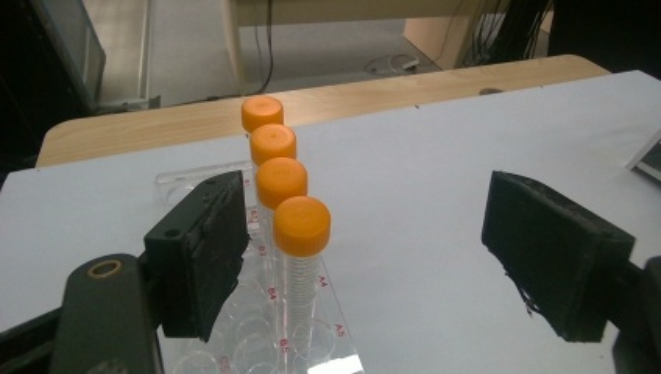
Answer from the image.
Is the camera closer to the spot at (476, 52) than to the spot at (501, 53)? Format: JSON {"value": false}
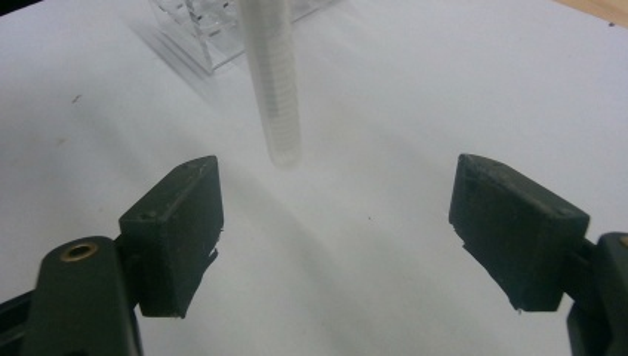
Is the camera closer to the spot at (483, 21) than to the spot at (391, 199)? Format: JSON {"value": false}
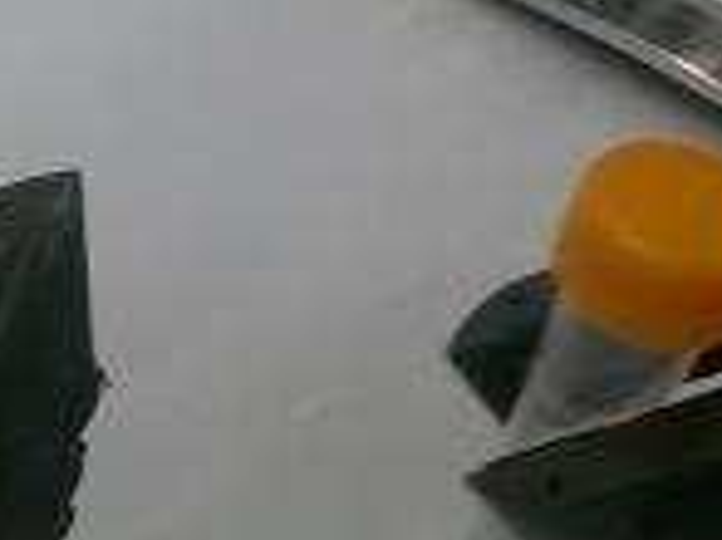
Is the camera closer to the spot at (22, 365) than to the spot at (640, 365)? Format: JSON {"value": true}
